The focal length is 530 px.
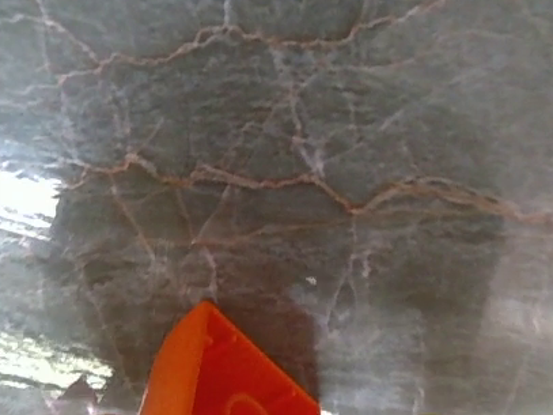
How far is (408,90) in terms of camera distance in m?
0.071

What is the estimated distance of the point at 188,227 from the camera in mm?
80

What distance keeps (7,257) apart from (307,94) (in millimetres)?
53

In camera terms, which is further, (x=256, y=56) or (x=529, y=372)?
(x=529, y=372)

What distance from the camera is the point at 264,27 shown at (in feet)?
0.222

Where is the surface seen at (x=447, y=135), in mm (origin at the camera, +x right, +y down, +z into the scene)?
(23, -10, 74)

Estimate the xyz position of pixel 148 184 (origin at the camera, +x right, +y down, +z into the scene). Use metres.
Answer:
(-0.019, -0.003, 0.077)

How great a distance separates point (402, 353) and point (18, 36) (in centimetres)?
7.6

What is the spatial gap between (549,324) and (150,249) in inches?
2.64

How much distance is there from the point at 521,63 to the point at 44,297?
0.079m

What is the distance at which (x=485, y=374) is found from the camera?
93mm

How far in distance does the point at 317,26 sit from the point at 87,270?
0.051 m

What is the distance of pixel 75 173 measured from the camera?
0.251 ft

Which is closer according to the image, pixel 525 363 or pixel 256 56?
pixel 256 56

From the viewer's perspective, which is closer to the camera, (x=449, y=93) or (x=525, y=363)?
(x=449, y=93)

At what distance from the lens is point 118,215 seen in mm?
79

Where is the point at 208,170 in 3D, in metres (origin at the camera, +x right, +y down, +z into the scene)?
(-0.010, -0.005, 0.076)

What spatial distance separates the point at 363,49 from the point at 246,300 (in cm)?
4.2

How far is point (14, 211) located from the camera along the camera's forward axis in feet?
0.260

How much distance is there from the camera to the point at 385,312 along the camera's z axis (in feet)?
0.286

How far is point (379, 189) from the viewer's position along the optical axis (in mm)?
77
